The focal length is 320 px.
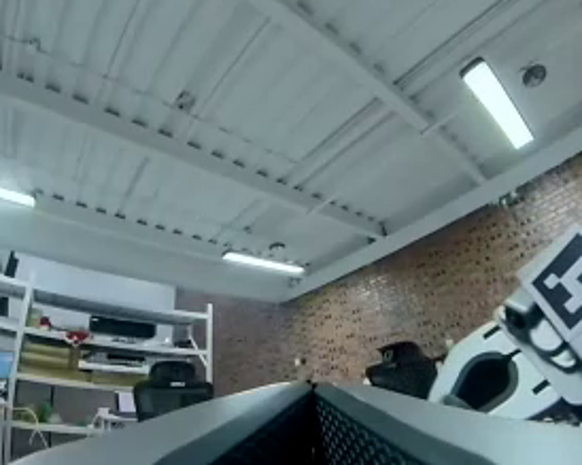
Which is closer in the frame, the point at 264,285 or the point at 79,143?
the point at 79,143

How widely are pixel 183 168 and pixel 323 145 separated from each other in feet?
4.39

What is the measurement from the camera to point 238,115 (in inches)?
98.09

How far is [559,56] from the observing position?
1846 mm

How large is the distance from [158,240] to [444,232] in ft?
11.21

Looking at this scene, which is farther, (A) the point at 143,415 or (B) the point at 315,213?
(B) the point at 315,213

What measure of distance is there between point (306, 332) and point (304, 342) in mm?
161

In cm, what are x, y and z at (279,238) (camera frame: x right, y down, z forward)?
(-15.6, 8.4, 421.7)

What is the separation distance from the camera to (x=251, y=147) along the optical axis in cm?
280.8

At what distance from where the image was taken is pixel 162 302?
4788 millimetres

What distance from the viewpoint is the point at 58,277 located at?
3883mm

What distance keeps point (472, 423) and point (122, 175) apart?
3.43 meters

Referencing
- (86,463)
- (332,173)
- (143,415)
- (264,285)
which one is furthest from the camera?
(264,285)

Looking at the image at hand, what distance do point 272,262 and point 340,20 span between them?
10.565 ft

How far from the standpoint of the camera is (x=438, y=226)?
3.47m

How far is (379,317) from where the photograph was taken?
3.79m

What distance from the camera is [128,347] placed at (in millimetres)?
2976

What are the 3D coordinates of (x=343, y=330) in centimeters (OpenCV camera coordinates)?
(68.2, 131.1, 414.8)

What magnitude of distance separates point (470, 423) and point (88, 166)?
3488 mm

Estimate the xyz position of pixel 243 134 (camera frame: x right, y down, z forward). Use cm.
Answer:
(-41.5, -83.4, 266.9)

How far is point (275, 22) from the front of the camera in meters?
1.82

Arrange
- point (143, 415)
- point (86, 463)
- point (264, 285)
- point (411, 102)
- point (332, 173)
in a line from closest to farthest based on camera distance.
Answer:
1. point (86, 463)
2. point (143, 415)
3. point (411, 102)
4. point (332, 173)
5. point (264, 285)

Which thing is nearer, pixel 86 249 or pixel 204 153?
pixel 204 153
